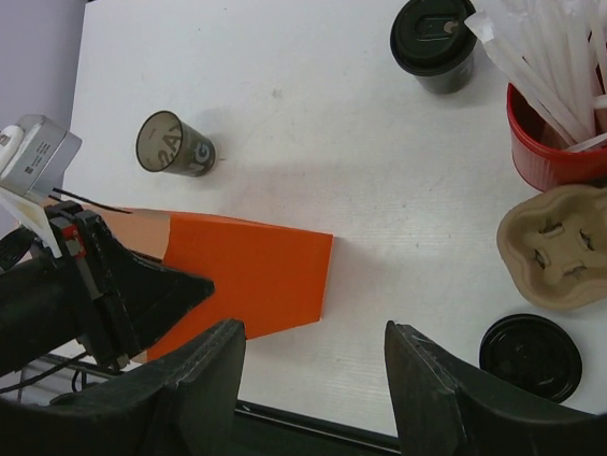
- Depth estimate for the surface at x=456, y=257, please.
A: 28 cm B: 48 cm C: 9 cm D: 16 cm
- B
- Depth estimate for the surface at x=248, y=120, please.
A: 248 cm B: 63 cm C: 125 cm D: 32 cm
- B
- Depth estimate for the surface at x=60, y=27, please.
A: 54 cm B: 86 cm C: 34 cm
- B
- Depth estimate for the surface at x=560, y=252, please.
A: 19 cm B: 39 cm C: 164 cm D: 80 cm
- B
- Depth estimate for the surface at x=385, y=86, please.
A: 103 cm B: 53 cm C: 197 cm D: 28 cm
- B
